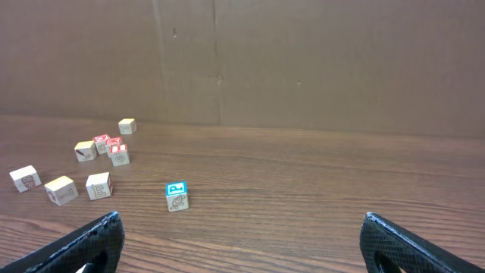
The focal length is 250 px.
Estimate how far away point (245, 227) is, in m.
0.338
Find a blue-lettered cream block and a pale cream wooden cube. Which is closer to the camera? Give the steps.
Blue-lettered cream block: pixel (176, 189), depth ≈ 36.6 cm
Pale cream wooden cube: pixel (26, 178), depth ≈ 41.1 cm
Depths: 36.6 < 41.1
Closer to the camera: blue-lettered cream block
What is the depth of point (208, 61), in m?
0.587
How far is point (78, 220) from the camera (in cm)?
35.4
